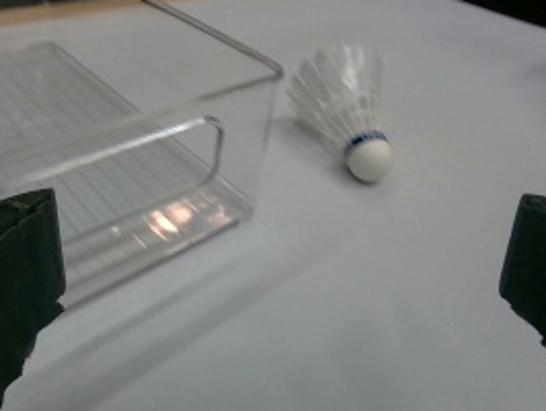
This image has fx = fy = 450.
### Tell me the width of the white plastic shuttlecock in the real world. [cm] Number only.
5.0

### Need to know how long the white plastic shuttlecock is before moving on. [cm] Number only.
7.2

